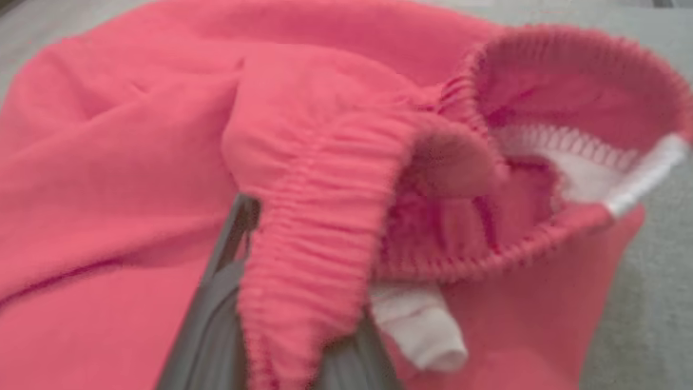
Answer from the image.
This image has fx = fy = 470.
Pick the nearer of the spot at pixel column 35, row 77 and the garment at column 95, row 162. The garment at column 95, row 162
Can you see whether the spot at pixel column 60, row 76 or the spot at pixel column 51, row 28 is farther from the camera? The spot at pixel column 51, row 28
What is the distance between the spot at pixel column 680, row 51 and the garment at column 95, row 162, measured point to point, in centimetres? 26.2 centimeters
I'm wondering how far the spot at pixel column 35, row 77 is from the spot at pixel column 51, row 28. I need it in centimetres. 141.3 centimeters
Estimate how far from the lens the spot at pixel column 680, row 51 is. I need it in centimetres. 23.6 centimeters
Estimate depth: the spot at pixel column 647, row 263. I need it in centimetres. 16.0 centimeters
